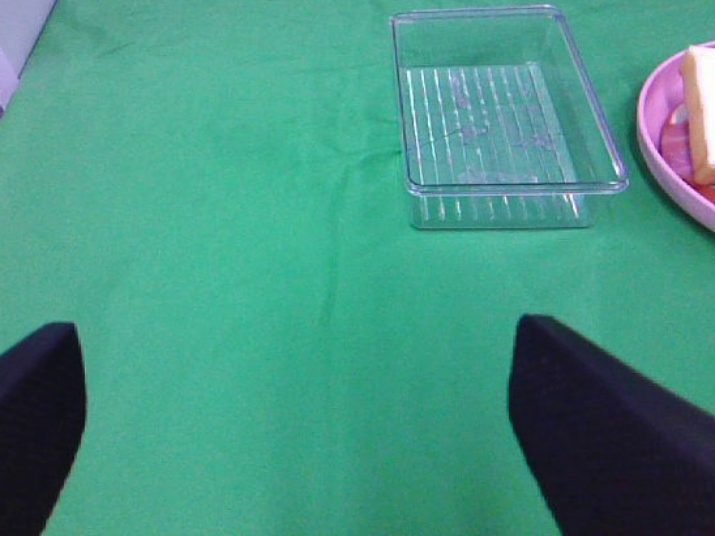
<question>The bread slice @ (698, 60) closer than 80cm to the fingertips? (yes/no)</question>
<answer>yes</answer>
